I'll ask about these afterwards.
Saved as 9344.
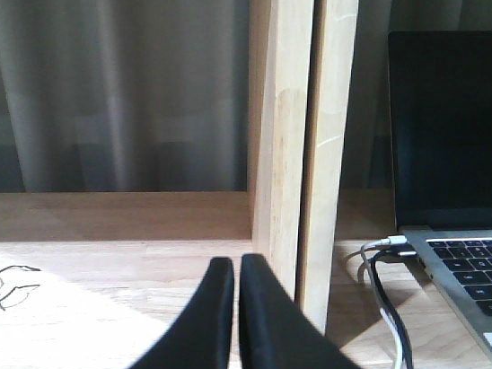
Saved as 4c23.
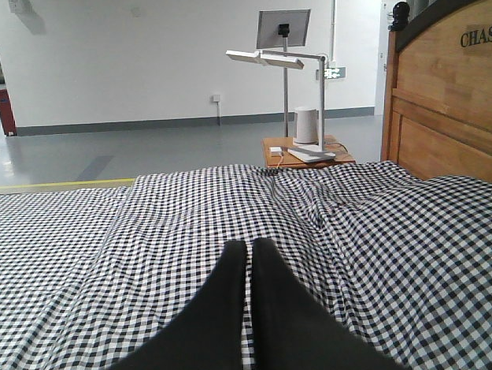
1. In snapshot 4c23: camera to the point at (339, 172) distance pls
1.474 metres
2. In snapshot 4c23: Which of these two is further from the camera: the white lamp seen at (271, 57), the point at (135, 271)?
the white lamp seen at (271, 57)
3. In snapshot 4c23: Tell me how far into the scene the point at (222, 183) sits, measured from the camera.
1.278 metres
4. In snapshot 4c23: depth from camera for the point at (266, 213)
1.044 metres
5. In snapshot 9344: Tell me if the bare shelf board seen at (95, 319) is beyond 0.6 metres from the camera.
no
